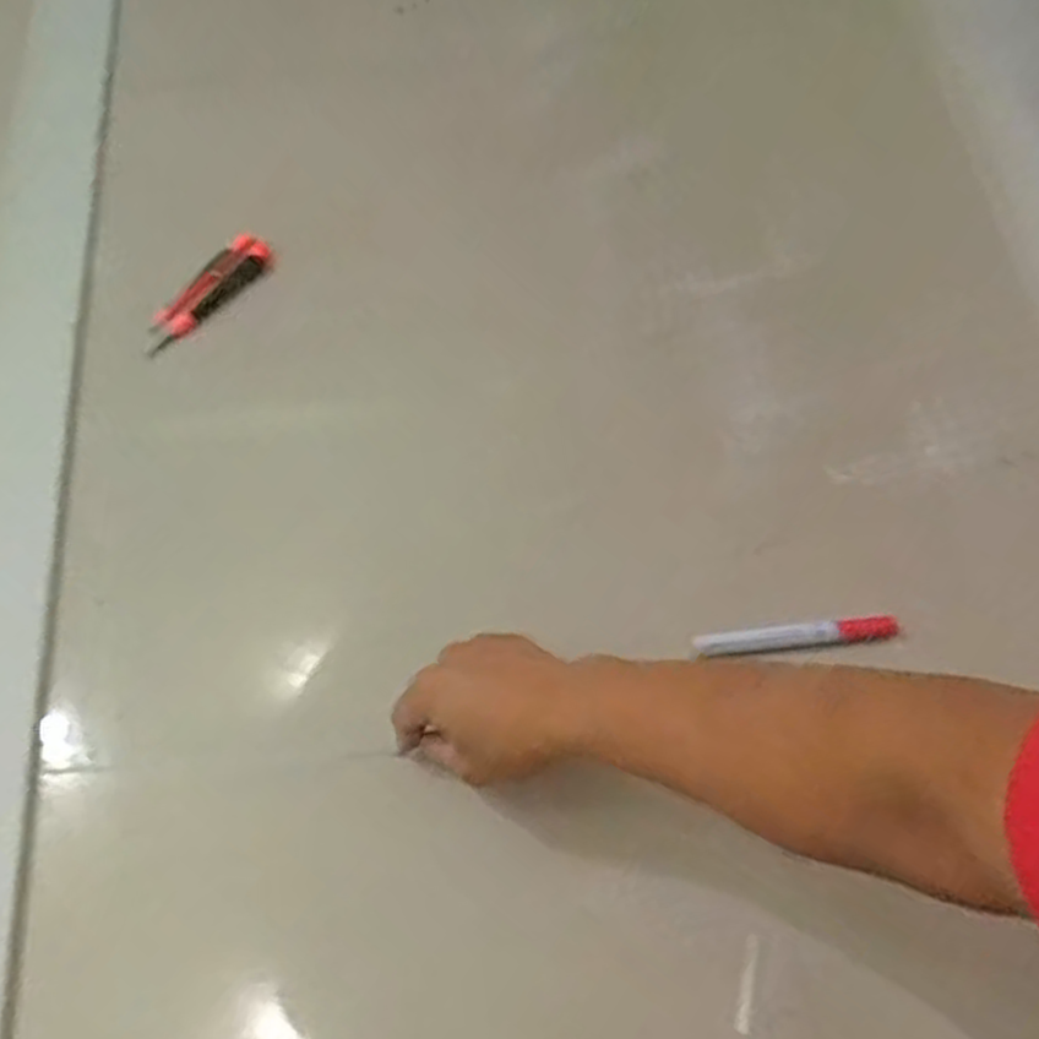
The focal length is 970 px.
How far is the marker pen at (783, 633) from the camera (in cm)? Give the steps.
Edges: (692, 648), (899, 626)
Real size parallel to the image plane: about 14.7 cm
Size in the image = sqrt((899 - 692)^2 + (648 - 626)^2) = 208 px
Distance from the camera = focal length * real size / size in the image = 970 * 14.7 / 208 = 68.6 cm
